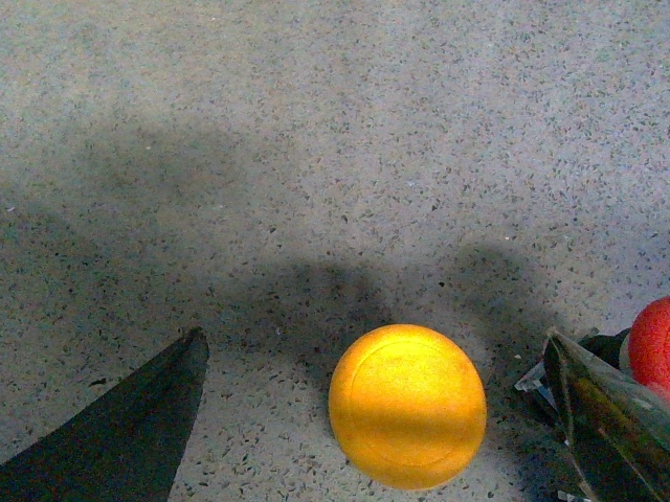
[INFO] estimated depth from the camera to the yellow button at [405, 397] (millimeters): 98
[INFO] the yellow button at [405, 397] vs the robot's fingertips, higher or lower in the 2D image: lower
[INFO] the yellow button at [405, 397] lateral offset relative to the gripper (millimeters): right by 8
